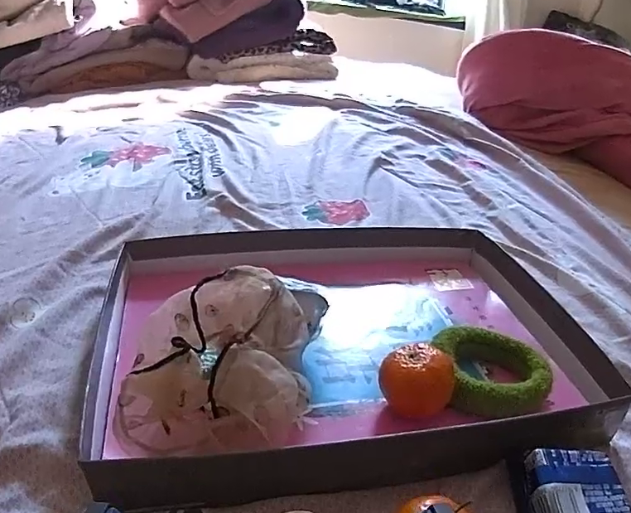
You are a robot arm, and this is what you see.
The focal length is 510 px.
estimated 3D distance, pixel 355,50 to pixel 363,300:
2782 millimeters
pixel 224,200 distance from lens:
510 millimeters
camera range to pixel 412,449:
219 millimeters
